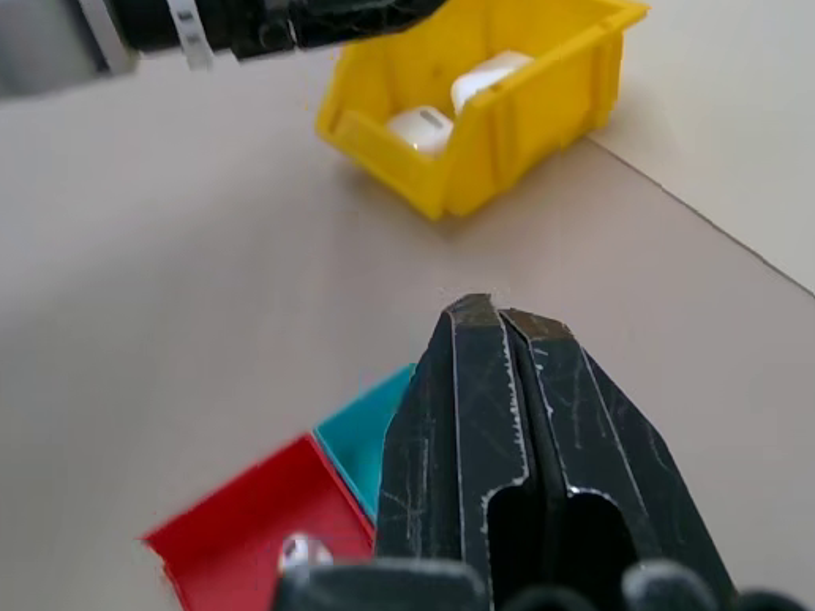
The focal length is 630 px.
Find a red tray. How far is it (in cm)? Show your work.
Position in the image: (218, 548)
Edge pixels: (185, 608), (352, 500)
Size in the image = √((352 - 185)² + (608 - 500)²) = 199 px
Physical size ≈ 7.3 cm
Depth = focal length · physical size / size in the image = 630 · 7.3 / 199 = 23.1 cm
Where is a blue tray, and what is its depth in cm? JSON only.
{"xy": [353, 436], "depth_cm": 25.3}
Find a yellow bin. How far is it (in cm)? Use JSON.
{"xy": [514, 7], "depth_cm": 41.4}
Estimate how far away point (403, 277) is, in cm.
34.4
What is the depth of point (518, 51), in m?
0.429
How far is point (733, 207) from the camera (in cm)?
35.3
